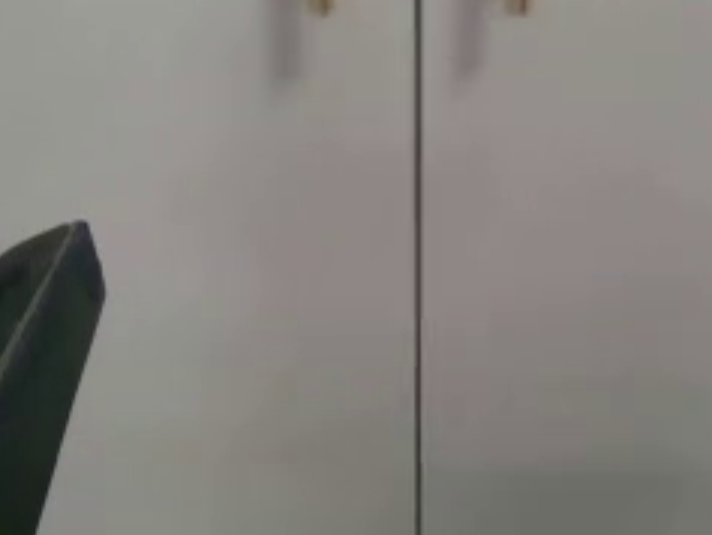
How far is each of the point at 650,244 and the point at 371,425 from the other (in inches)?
8.07

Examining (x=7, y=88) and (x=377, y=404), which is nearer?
(x=7, y=88)

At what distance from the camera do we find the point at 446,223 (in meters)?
0.498

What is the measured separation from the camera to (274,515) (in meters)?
0.662

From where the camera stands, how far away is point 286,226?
498 mm

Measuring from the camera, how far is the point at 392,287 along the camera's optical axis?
527 mm

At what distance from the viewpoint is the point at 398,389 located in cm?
57.9

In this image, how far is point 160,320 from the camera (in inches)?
21.21

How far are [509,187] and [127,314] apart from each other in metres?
0.217

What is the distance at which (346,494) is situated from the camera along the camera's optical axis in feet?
2.126

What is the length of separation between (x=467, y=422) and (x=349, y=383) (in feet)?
0.269

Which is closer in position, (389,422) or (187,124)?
(187,124)

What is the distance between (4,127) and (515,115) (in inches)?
9.33

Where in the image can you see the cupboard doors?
[34,100]

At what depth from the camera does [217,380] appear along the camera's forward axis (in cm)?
57.2

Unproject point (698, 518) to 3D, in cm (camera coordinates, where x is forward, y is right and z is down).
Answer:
(67.2, 24.1, 17.6)

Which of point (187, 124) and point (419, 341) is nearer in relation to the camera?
point (187, 124)

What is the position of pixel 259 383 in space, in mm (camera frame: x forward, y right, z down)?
(573, -56, 67)
